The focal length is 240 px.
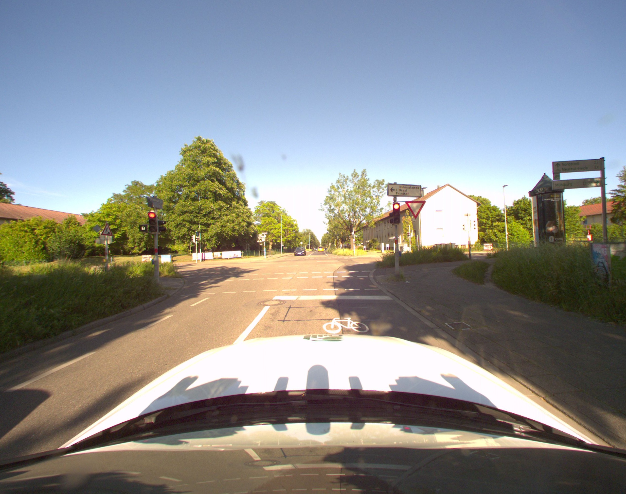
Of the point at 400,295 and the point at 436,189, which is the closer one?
the point at 400,295

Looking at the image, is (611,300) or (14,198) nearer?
(611,300)

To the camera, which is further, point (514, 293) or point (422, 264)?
point (422, 264)

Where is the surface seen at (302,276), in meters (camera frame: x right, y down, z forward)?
(-0.51, 1.41, 11.53)

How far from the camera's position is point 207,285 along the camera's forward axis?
34.0 ft

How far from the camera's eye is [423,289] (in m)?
7.33

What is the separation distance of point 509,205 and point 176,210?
1896 inches

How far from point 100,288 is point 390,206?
117 ft

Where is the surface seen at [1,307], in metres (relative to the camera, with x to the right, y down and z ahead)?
(-6.13, 1.17, 4.91)

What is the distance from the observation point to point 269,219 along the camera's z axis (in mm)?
51585

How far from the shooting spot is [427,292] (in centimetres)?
697

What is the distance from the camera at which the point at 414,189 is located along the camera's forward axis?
31.8 ft

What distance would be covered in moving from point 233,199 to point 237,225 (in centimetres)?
706

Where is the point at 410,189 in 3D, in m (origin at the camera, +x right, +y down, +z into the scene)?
(4.02, -2.32, 9.66)

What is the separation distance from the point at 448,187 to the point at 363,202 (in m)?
13.8

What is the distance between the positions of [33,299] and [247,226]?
91.8 feet

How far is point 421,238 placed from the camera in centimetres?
3603

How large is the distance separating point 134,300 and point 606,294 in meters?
10.4

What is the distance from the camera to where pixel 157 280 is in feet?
27.7

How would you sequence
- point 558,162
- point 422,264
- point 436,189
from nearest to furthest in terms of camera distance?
point 558,162 → point 422,264 → point 436,189

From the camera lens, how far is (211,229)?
103 ft

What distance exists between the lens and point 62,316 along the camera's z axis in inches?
187

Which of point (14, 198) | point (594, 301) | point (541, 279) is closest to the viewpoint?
point (594, 301)
